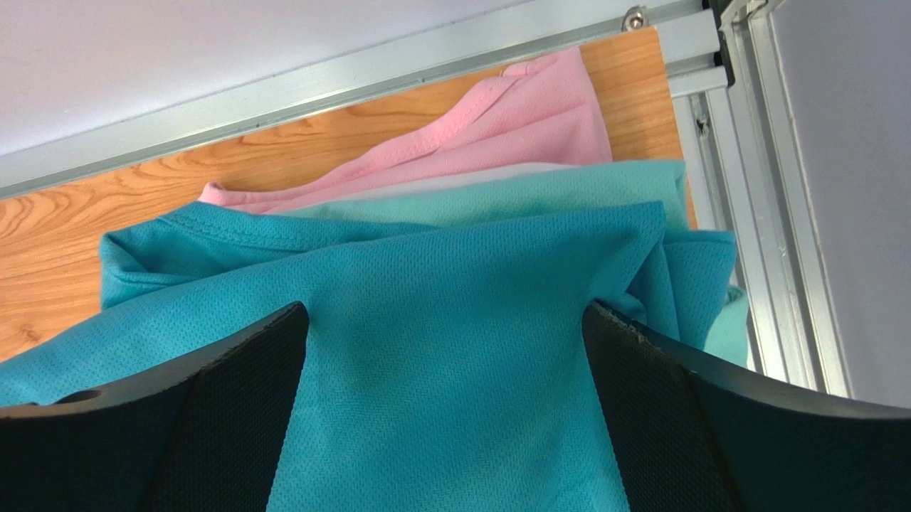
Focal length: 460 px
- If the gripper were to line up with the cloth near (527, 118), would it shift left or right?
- To grasp the cloth near (527, 118), the jaws have to slide right.
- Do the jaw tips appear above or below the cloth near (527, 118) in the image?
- The jaw tips appear below the cloth near (527, 118) in the image.
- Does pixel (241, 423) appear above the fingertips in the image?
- No.
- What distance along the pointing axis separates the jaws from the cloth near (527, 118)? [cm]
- The gripper's remaining advance to be level with the cloth near (527, 118) is 10.0 centimeters.
